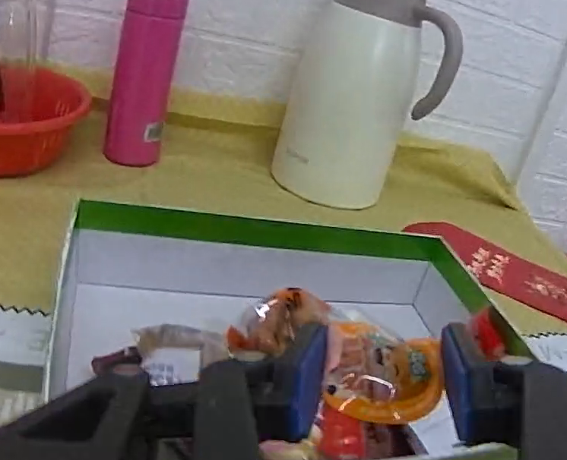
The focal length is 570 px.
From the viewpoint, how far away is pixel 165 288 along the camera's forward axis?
1.366ft

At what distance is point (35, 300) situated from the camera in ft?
1.22

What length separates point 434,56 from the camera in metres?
0.70

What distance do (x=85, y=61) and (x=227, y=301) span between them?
0.37 m

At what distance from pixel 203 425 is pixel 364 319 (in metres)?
0.38

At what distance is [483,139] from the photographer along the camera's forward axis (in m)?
0.77

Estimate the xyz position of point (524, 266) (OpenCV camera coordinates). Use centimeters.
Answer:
(27.1, 4.4, 59.8)

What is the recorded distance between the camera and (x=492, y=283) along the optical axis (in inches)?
21.59

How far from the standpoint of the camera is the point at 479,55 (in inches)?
27.71

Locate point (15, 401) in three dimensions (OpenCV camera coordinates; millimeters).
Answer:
(-161, 100, 295)

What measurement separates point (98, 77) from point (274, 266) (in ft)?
1.16

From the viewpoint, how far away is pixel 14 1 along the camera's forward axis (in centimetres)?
45.2

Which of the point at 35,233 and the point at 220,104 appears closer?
the point at 35,233

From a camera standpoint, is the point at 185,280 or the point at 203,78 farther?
the point at 203,78

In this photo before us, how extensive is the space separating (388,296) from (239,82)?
0.34 meters

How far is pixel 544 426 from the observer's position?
74 millimetres

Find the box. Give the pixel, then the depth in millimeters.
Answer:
(260, 225), 408 millimeters

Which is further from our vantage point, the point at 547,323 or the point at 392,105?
the point at 392,105
